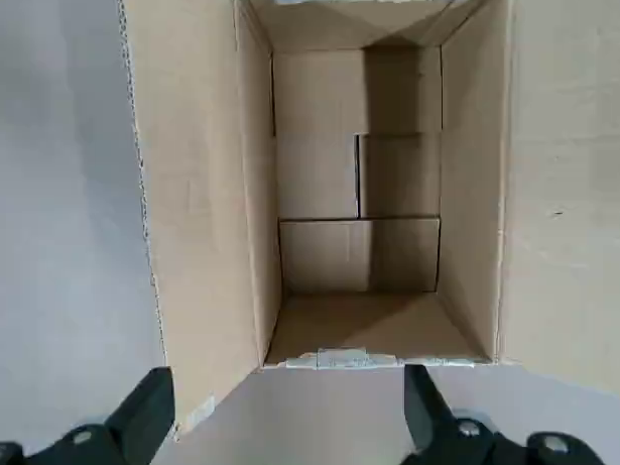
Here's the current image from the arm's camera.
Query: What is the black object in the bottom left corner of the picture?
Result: A gripper finger
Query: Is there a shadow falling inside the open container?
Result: Yes, a dark shadow falls across part of the inside.
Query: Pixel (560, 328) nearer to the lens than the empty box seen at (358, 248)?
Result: Yes
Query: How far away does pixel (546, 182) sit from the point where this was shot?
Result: Approx. 311 mm
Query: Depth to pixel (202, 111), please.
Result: Approx. 289 mm
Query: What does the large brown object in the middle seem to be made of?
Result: It seems to be made of cardboard.
